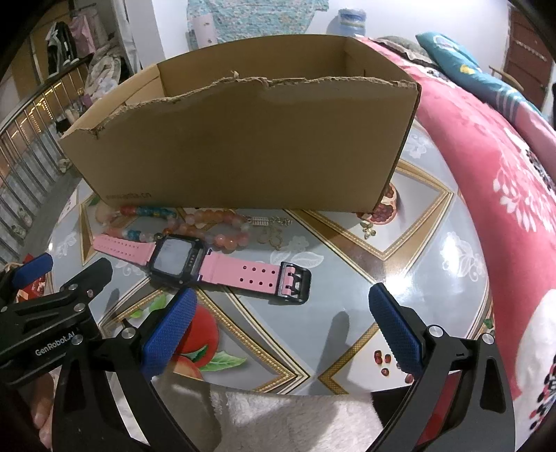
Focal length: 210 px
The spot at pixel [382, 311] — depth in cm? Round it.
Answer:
10 centimetres
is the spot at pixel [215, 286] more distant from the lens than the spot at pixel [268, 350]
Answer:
yes
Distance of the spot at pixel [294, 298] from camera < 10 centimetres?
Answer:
no
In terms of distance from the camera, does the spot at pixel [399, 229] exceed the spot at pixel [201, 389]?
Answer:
yes
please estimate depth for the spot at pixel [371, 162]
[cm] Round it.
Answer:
13 centimetres
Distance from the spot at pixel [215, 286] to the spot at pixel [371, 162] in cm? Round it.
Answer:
14 centimetres
